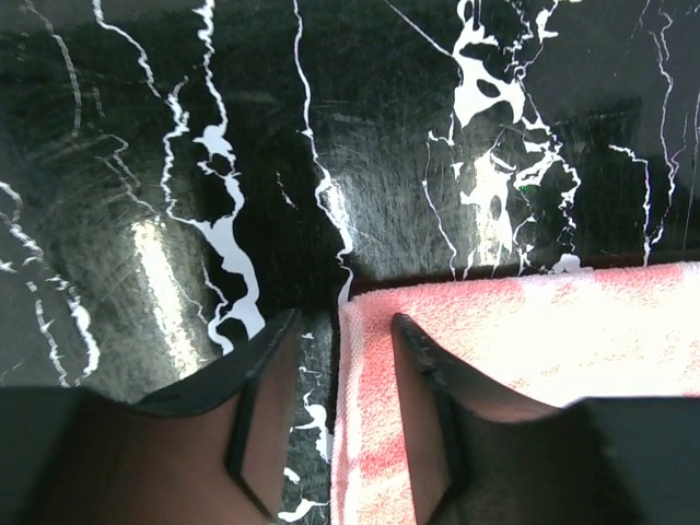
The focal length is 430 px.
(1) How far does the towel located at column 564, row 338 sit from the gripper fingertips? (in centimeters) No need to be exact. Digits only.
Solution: 10
